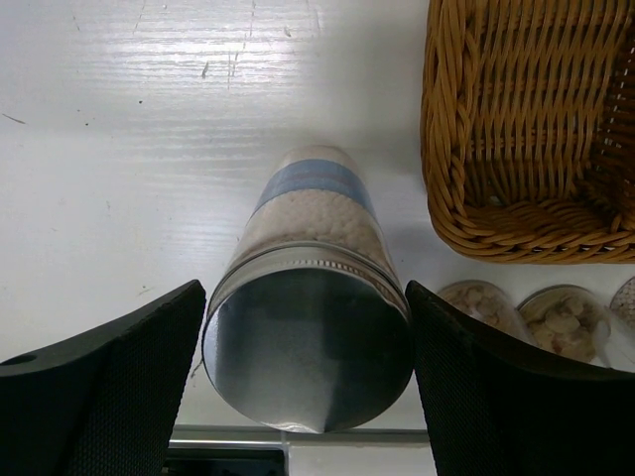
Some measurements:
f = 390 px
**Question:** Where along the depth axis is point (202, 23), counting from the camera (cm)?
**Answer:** 20.1

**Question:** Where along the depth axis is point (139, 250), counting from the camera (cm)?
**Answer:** 25.6

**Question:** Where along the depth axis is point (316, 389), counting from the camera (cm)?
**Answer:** 10.8

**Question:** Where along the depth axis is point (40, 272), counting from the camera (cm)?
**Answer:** 26.4

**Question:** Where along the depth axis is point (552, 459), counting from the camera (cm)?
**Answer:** 5.6

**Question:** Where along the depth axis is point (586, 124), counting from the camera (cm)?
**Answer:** 21.4

